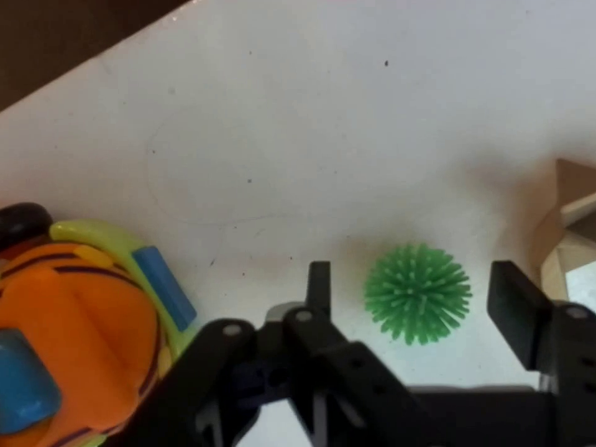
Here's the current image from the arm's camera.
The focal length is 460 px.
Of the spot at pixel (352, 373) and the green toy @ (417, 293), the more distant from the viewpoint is the green toy @ (417, 293).
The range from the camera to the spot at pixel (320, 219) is 18.5 cm.
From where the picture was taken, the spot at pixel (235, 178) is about 18.4 cm away.
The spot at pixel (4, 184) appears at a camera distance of 18.4 cm.
